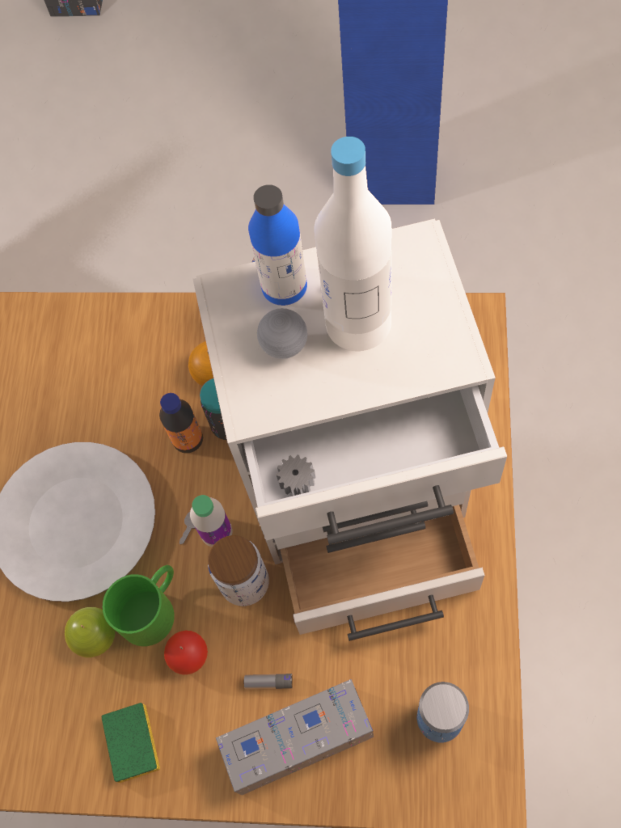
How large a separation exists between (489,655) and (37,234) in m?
1.894

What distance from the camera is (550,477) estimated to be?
2352 mm

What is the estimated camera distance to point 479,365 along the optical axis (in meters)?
1.093

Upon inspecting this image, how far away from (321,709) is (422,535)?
0.314 meters

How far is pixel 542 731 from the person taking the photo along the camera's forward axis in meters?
2.114

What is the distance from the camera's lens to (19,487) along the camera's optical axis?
1586 mm

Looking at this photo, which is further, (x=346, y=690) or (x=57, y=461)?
(x=57, y=461)

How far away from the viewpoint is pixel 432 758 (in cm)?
138.2

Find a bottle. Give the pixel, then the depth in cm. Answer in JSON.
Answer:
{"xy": [180, 424], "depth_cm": 151.1}

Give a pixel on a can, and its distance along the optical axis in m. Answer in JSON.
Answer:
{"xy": [442, 711], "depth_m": 1.290}

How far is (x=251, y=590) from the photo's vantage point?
4.685ft

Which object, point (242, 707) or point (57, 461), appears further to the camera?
point (57, 461)

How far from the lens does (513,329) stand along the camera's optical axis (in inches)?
99.46

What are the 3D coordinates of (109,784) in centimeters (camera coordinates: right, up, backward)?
(-28.8, -53.1, -139.9)

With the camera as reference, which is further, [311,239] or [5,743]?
[311,239]

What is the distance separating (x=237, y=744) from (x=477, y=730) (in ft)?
1.124

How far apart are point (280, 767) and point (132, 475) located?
20.53 inches

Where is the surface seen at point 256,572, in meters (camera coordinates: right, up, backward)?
(-0.077, -0.226, -1.398)

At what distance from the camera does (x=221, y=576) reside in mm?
1380
